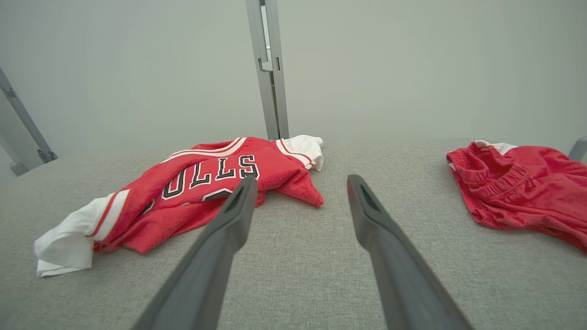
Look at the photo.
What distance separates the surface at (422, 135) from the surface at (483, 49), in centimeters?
27.1 centimeters
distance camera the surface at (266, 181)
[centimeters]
26.2 centimeters
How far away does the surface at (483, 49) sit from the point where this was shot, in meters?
0.576 meters
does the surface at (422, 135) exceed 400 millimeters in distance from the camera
Yes
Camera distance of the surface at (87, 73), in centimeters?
72.7 centimeters
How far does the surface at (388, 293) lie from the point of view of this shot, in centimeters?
6.4 centimeters
